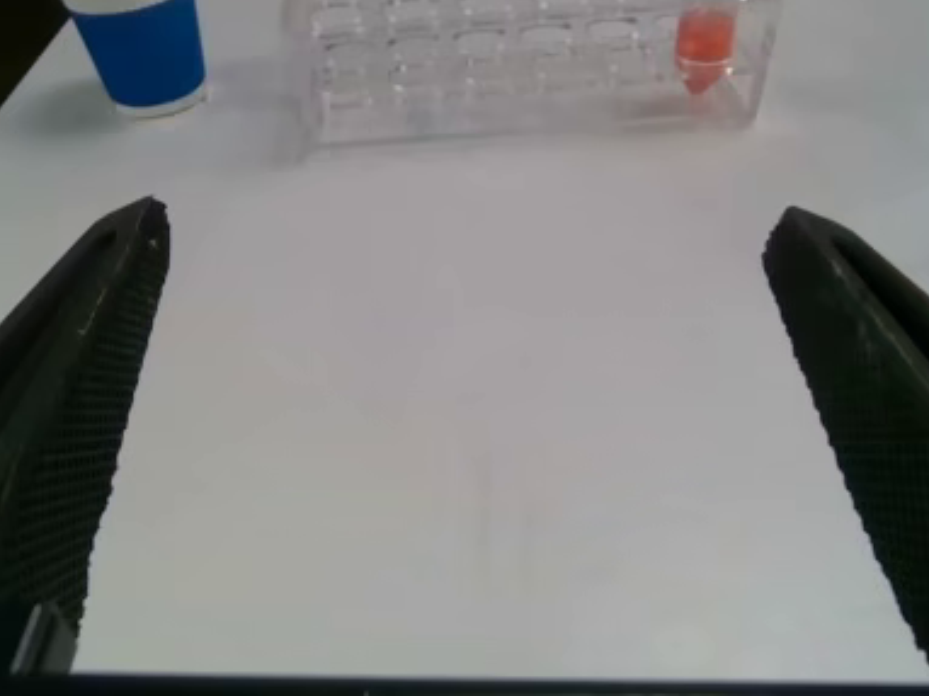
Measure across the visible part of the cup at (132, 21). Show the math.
True size: about 6.3 cm
Edge pixels: (79, 28), (195, 14)
Size in the image = sqrt((195 - 79)^2 + (28 - 14)^2) = 117 px
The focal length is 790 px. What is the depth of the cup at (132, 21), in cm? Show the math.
Distance from the camera = focal length * true size / size in the image = 790 * 6.3 / 117 = 42.5 cm
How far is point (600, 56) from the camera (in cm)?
38.8
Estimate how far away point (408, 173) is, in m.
0.397
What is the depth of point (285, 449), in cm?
27.8
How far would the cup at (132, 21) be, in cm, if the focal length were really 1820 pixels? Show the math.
Distance from the camera = focal length * true size / size in the image = 1820 * 6.3 / 117 = 98.0 cm
